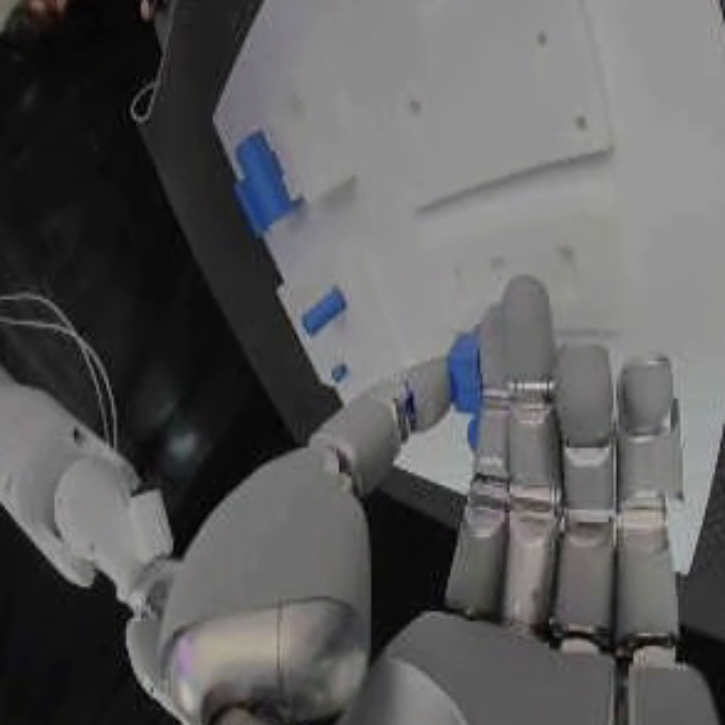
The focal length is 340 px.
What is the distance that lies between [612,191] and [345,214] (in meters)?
0.177

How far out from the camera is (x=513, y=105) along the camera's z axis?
0.118 meters

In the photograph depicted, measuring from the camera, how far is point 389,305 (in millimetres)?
251

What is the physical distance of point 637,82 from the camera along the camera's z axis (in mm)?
83

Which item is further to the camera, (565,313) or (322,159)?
(322,159)

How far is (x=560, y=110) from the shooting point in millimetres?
105

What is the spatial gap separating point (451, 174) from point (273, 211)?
0.512ft

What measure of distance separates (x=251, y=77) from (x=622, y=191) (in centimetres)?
27.2

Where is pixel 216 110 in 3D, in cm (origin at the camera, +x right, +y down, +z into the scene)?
(-15.5, -20.6, 30.3)

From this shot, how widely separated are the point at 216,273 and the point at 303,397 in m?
0.226

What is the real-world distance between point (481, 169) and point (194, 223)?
515 mm

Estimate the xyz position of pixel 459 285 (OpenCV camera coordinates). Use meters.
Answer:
(0.056, -0.037, 0.191)

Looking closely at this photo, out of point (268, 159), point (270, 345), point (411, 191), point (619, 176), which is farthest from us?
point (270, 345)

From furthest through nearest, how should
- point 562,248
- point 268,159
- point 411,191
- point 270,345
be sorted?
point 270,345, point 268,159, point 411,191, point 562,248

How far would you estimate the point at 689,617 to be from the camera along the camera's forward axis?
0.149m

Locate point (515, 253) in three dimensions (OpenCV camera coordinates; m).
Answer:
(0.073, -0.045, 0.151)

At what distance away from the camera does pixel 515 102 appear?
11.7 centimetres

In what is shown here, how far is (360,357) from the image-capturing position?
305mm

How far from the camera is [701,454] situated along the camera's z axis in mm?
111

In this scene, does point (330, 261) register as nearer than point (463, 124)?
No

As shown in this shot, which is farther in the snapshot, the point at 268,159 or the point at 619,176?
the point at 268,159

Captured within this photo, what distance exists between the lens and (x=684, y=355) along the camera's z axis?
0.348ft

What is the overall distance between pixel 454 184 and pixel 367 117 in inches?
2.62
